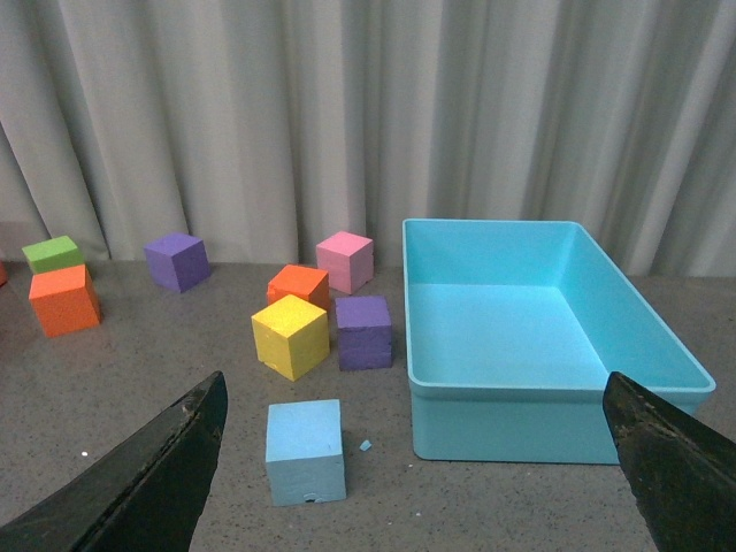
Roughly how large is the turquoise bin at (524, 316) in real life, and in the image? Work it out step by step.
Real size ≈ 27.5 cm
Edges: (407, 341), (679, 341)
Size in pixels = 679 − 407 = 272 px
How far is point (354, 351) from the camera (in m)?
0.498
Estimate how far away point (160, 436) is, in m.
0.077
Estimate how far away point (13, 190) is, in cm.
67.9
